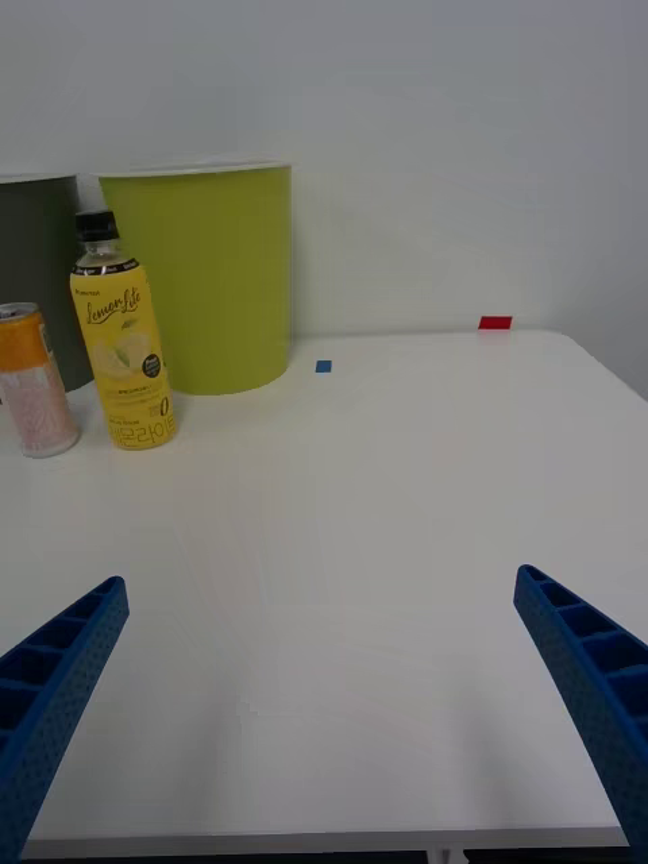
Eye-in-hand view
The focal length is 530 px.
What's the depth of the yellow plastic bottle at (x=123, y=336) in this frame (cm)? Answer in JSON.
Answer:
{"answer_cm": 44.4}
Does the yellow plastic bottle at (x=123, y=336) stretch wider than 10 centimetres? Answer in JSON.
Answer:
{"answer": false}
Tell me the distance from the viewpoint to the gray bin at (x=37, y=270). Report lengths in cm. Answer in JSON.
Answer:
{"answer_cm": 54.3}
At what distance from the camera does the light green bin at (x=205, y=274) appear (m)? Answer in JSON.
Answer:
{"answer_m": 0.521}
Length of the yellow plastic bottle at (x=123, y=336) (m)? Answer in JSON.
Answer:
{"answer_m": 0.204}
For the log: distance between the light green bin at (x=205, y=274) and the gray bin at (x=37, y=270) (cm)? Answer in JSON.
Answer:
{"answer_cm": 18.2}
